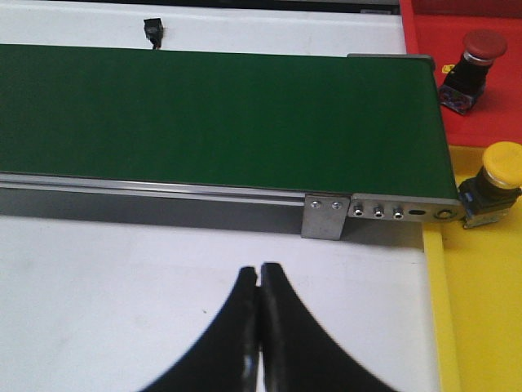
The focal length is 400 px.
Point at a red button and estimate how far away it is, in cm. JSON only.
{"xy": [484, 44], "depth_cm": 35.1}
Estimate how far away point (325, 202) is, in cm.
29.1
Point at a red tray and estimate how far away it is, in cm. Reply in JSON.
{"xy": [435, 24], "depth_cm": 48.4}
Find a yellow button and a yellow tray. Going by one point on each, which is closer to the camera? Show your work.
Yellow button: at (502, 155), depth ≈ 28.6 cm
Yellow tray: at (474, 263), depth ≈ 32.6 cm
Depths: 28.6 < 32.6
Answer: yellow button
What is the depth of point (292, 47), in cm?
47.8
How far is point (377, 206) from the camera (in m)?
0.286
